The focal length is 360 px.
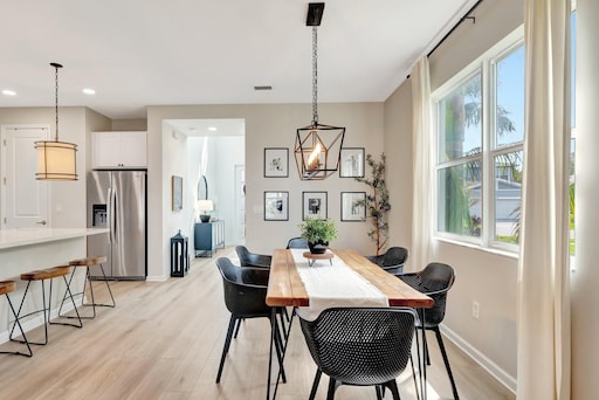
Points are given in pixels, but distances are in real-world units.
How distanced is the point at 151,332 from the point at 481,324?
2892mm

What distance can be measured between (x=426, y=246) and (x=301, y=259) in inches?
55.0

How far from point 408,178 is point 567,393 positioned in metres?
2.96

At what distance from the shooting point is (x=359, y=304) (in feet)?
5.91

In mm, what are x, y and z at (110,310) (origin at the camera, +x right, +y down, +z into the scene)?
(-2209, 1292, 3969)

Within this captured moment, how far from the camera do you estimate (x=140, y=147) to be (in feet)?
18.7

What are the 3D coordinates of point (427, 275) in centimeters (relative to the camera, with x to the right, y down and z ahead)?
(91, 55, 263)

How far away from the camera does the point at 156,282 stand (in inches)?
213

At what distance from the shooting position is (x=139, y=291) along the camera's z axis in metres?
4.84

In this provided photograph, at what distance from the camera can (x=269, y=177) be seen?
18.0ft

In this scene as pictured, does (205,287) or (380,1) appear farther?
(205,287)

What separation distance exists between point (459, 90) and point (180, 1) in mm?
2567

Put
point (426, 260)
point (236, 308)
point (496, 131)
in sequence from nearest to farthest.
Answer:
point (236, 308), point (496, 131), point (426, 260)

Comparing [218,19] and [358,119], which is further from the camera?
[358,119]

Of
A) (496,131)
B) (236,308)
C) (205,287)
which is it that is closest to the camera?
(236,308)

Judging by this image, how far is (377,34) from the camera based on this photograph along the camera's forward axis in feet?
11.2

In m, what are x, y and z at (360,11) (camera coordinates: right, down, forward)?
(0.48, -1.51, 2.98)

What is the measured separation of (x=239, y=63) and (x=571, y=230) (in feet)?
10.9

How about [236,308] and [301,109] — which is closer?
[236,308]

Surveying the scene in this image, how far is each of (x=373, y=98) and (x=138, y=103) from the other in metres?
3.58

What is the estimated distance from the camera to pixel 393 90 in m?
5.06

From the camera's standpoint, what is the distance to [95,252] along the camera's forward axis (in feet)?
18.0

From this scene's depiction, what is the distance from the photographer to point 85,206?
5.47 m
